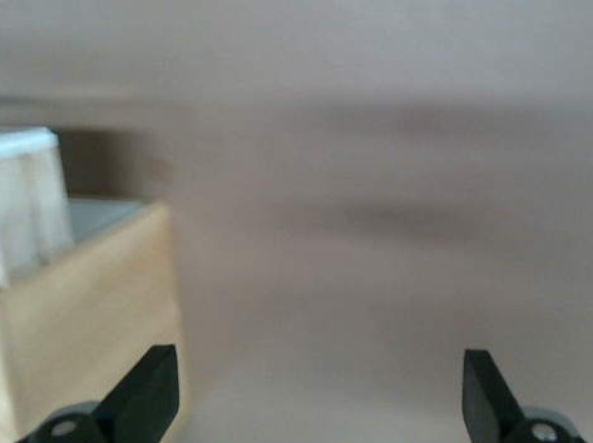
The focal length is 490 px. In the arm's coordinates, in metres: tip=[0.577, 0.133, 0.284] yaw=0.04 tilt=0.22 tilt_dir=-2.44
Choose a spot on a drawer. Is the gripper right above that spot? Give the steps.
Drawer: pixel (1, 193)
Where the gripper would land: (396, 170)
Offset right in the picture ≈ -0.260 m
Offset up in the picture ≈ 0.011 m (measured in the arm's xy plane; from this camera angle, the point appears below the landing spot)
Picture right, in the arm's axes = (cos(yaw), sin(yaw)) = (cos(0.04), sin(0.04)) = (0.999, 0.040)
Picture up, in the arm's axes = (-sin(yaw), cos(yaw)) = (-0.040, 0.999)
Move = offset right × picture right + offset up × picture up = -0.260 × (0.999, 0.040) + 0.011 × (-0.040, 0.999) = (-0.260, 0.001) m
Goal = tip + move = (0.577, 0.133) + (-0.260, 0.001) = (0.317, 0.134) m
Distance to move = √((-0.260)² + 0.001²) = 0.260 m
Lined up (within 0.02 m)? 0.260 ≥ 0.02, so no
